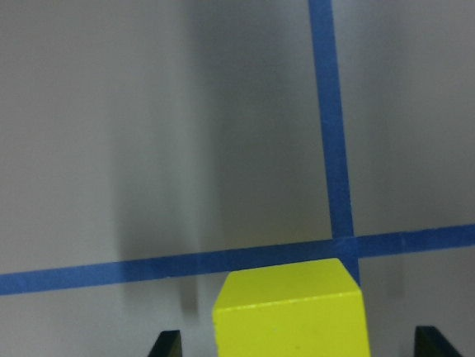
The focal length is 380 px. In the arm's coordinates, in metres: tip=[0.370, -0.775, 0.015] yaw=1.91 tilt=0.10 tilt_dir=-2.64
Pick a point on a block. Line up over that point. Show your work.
Block: pixel (289, 330)
Spot straight below the gripper: (295, 337)
Offset right in the image ~ -0.003 m
Offset up in the image ~ 0.016 m
Image right, in the arm's axes = (cos(yaw), sin(yaw)) = (cos(1.91), sin(1.91)) = (-0.333, 0.943)
Image up, in the arm's axes = (-sin(yaw), cos(yaw)) = (-0.943, -0.333)
Move = offset right * image right + offset up * image up = -0.003 * (-0.333, 0.943) + 0.016 * (-0.943, -0.333) = (-0.014, -0.008) m
New position = tip + move = (0.370, -0.775) + (-0.014, -0.008) = (0.356, -0.783) m
Length of the move = sqrt((-0.014)**2 + (-0.008)**2) = 0.016 m
Lined up already (within 0.02 m)? 0.016 < 0.02, so yes
